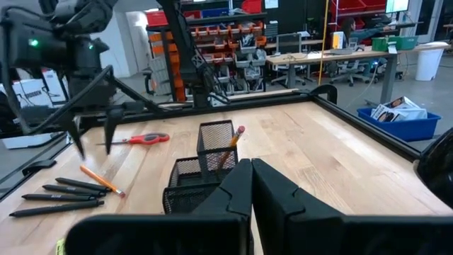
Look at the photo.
Question: I need to center on the orange pencil seen at (102, 181). Shift left or right? Tell me briefly.
Answer: Left, no doubt.

Question: Determine the vertical component, in the gripper camera image, of the orange pencil seen at (102, 181)'s offset from the gripper's pointing line. Tell me briefly.
Answer: Around 18.7 cm down, I think.

Question: How far ahead, along the approach direction, is the orange pencil seen at (102, 181) from the gripper fingers? Tell me briefly.
Answer: The orange pencil seen at (102, 181) is 26.6 cm ahead.

